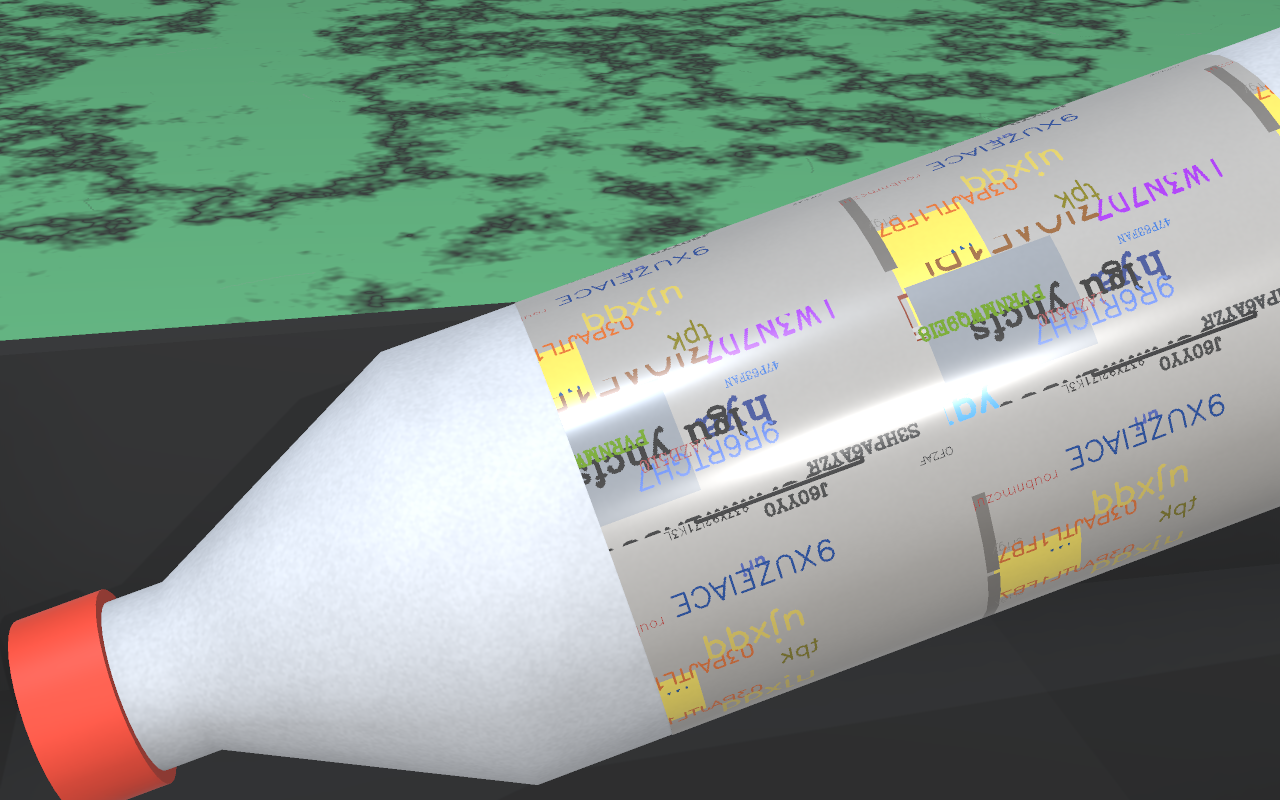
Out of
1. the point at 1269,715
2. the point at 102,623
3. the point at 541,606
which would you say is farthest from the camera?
the point at 1269,715

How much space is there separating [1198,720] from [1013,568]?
12.8cm

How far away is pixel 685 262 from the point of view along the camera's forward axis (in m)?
0.29

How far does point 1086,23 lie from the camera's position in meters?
0.99

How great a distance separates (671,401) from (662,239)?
0.42 meters

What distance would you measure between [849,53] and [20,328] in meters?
0.45

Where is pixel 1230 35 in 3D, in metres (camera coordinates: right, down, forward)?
(0.278, -0.172, 0.955)

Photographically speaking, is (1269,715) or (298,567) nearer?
(298,567)

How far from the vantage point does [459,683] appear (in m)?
0.27

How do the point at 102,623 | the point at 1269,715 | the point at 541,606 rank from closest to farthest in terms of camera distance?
the point at 541,606
the point at 102,623
the point at 1269,715

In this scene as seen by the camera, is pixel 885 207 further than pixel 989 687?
No

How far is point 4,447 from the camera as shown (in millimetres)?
391

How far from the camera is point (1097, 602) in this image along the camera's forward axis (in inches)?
17.12

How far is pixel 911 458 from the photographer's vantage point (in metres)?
0.27

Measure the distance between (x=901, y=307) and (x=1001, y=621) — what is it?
0.17 meters

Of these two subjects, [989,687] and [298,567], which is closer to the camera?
[298,567]

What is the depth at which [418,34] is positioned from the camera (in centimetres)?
99.4

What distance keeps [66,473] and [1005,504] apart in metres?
0.20

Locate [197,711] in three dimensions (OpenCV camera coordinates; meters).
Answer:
(-0.062, 0.044, 0.284)

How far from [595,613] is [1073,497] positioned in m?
0.07

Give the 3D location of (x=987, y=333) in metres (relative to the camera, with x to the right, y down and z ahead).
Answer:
(0.046, -0.009, 0.270)

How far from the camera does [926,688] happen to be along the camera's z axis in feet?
1.32

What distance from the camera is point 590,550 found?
266mm
